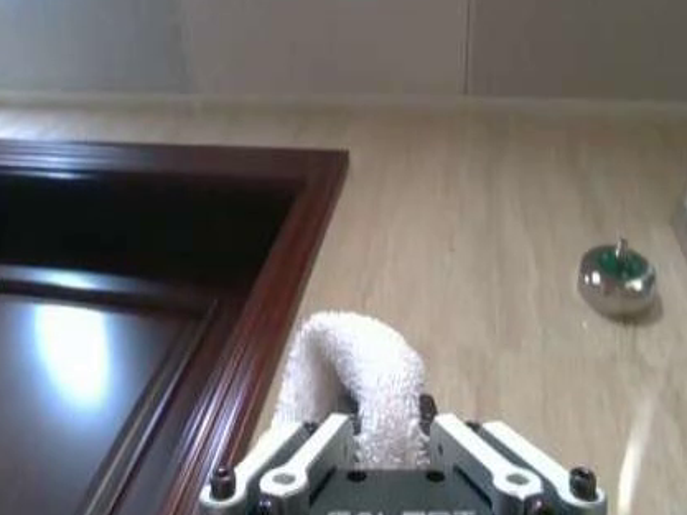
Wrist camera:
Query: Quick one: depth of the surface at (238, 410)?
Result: Somewhere near 55.8 centimetres.
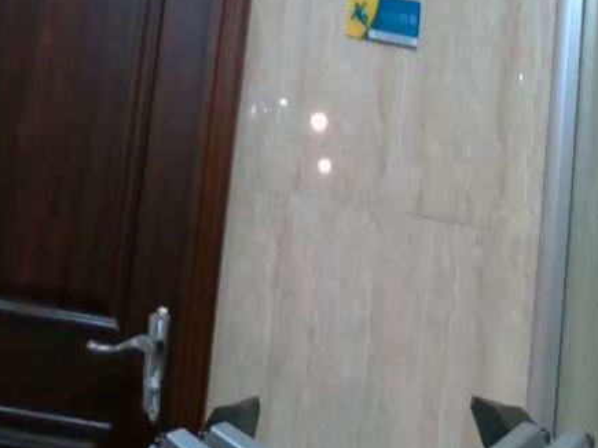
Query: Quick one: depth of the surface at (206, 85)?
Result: Somewhere near 73.7 centimetres.
